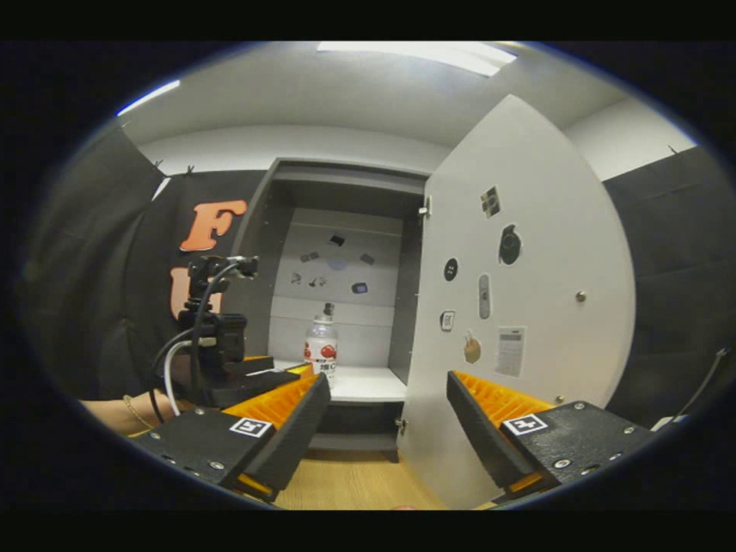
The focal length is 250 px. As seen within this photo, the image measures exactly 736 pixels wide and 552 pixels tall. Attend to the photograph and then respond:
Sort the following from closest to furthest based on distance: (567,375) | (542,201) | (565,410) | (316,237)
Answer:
(565,410), (567,375), (542,201), (316,237)

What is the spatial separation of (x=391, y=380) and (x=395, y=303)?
28.2 cm

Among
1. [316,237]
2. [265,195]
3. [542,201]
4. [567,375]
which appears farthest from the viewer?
[316,237]

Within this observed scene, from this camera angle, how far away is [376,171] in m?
0.575

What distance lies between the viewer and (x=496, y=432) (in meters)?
0.066

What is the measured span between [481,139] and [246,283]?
55.1 cm

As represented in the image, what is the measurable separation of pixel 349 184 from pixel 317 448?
76.0 cm

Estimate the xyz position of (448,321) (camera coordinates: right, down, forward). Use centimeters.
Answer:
(11.2, 7.2, 32.3)

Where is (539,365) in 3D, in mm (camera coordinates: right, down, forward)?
(132, 79, 144)

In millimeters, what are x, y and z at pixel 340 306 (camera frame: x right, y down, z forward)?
(-90, 109, 771)

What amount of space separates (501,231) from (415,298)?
0.339 meters

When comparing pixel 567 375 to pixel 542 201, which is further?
pixel 542 201

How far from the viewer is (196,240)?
90.4 cm

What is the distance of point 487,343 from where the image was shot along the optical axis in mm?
220

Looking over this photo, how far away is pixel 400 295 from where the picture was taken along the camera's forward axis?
0.710 meters

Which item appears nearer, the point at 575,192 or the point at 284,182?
the point at 575,192

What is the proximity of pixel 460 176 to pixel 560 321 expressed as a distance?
30.6cm

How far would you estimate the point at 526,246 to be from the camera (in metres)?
0.187

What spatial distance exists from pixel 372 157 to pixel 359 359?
5.970 ft

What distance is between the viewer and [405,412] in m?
0.433

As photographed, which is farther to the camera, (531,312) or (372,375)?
(372,375)

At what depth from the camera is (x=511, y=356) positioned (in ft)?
0.587

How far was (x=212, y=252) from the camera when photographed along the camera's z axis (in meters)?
0.914
